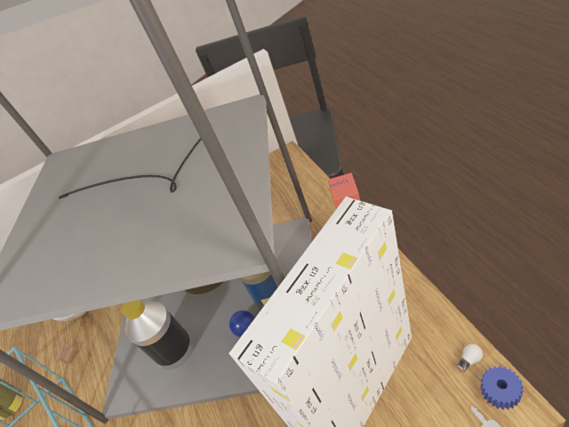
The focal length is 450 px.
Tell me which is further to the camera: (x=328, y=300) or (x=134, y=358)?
(x=134, y=358)

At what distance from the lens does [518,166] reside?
1.959 metres

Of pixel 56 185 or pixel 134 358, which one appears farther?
pixel 134 358

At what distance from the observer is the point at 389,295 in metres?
0.535

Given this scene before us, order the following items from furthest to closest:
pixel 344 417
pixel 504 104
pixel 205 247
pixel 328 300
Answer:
pixel 504 104 > pixel 344 417 > pixel 205 247 > pixel 328 300

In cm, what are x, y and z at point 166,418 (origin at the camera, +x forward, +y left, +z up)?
(68.5, 18.0, -31.2)

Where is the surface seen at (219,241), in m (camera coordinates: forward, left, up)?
(0.488, 0.071, -0.030)

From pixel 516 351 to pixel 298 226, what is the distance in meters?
1.028

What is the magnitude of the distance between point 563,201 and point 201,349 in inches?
64.73

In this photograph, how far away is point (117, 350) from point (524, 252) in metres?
1.492

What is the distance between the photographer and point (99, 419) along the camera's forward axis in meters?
0.695

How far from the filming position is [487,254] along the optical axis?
5.628 ft

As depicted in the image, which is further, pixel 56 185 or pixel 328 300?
pixel 56 185

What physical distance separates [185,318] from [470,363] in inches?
18.16

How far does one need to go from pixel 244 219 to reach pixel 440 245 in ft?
5.123

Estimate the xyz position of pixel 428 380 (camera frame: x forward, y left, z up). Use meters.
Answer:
(0.617, -0.197, -0.229)

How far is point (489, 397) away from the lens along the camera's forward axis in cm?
56.3

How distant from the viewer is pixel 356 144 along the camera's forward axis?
2.356 m

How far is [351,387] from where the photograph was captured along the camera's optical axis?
52.1cm

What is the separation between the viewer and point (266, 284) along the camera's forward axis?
0.699 meters

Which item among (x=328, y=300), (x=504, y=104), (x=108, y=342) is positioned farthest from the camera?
(x=504, y=104)

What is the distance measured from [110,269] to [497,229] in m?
1.640

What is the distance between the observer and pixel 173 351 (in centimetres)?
69.9
